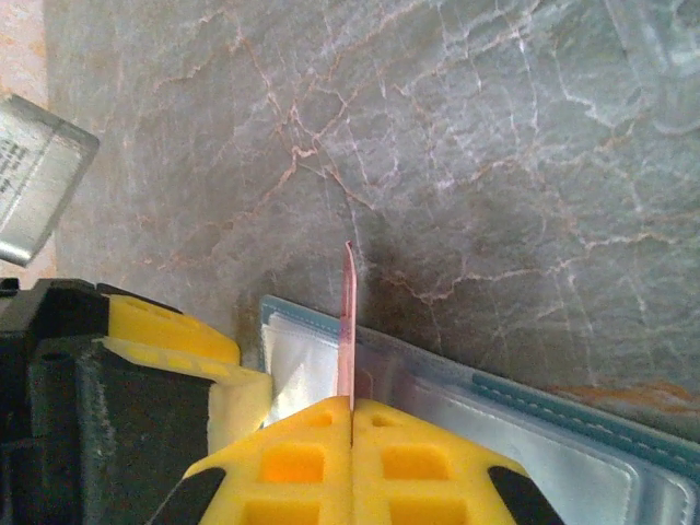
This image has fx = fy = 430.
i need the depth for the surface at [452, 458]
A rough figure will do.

The depth at the surface at [452, 458] is 3 inches.

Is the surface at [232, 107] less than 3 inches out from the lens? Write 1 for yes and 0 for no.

0

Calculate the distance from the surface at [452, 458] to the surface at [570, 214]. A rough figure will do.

The distance separating the surface at [452, 458] and the surface at [570, 214] is roughly 2 inches.

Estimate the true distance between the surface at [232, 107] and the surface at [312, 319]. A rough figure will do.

The distance from the surface at [232, 107] to the surface at [312, 319] is 4 inches.

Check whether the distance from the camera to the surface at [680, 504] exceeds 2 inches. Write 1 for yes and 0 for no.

1

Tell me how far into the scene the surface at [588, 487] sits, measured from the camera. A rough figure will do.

From the lens, the surface at [588, 487] is about 4 inches away.

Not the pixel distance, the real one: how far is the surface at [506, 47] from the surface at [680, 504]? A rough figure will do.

The segment joining the surface at [506, 47] and the surface at [680, 504] has a length of 4 inches.

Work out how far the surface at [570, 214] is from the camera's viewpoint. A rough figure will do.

The z-distance from the camera to the surface at [570, 214] is 4 inches.

